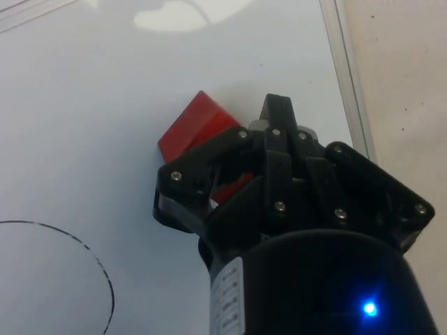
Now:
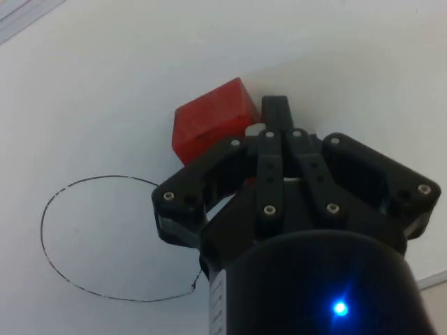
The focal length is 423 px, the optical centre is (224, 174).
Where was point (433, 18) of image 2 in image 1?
[322, 90]
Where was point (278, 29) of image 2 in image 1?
[198, 86]
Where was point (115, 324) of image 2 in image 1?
out of view
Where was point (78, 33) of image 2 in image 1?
[3, 69]
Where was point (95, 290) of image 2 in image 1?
out of view
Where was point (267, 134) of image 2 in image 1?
moved
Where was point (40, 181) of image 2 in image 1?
out of view
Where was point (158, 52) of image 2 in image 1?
[83, 95]
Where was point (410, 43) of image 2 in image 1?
[305, 109]
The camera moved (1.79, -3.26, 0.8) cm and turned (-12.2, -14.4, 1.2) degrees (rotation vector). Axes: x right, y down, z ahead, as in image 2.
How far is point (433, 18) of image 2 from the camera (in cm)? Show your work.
Same point in image 1: (322, 90)
Lens distortion: small
Corrected for the turn = (322, 90) rotated by (12.2, 14.4, -1.2) degrees = (453, -28)
Disparity in y = -28 - 18 = -46 px
Pixels from centre = -28 - 174 = -202 px
Depth = (focal length * move down - pixels from centre * move ahead) / disparity = (423 * (-3.26) - (-202) * 0.8) / (-46) = (-1378.98 - (-161.6)) / (-46) = -1217.38 / (-46) = 26.5 cm
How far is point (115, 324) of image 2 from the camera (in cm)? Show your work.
Same point in image 1: out of view, so can't triangulate
Depth: about 42.2 cm
